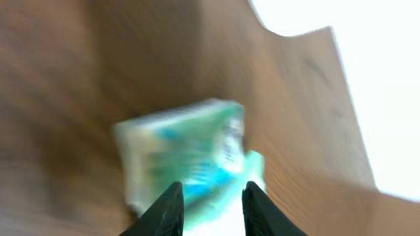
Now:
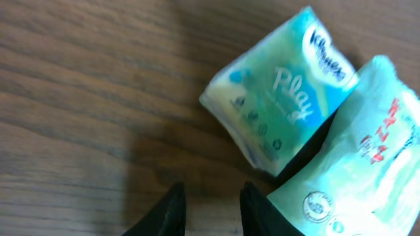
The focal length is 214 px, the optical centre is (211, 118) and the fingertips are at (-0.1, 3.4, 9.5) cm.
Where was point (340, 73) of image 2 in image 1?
[230, 157]
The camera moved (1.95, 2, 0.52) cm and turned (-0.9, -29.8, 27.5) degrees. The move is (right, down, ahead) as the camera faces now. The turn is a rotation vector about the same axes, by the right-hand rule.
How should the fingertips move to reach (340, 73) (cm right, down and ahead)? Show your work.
Same point in image 1: (230, 157)
Lens distortion: small
With the camera's turn undone = (230, 157) rotated by (0.9, 29.8, -27.5) degrees = (376, 115)
Disparity in y = 115 − 73 = 42 px
Pixels from centre = 115 − 118 = -3 px
Depth = (focal length × move down − pixels from centre × move ahead) / disparity = (214 × 2 − (-3) × 0.52) / 42 = (428 − (-1.56)) / 42 = 429.56 / 42 = 10.2 cm
Right of the camera = (x − centre x) × depth / focal length = (340 − 211) × 10.2 / 214 = 6.1 cm
Down from the camera = (y − centre y) × depth / focal length = (73 − 118) × 10.2 / 214 = -2.1 cm
From the fingertips = (right, down, depth) − fingertips = (6.1, -2.1, 10.2) − (-0.1, 3.4, 9.5) = (6.2, -5.5, 0.7) cm
Would the fingertips close on that exact spot? no
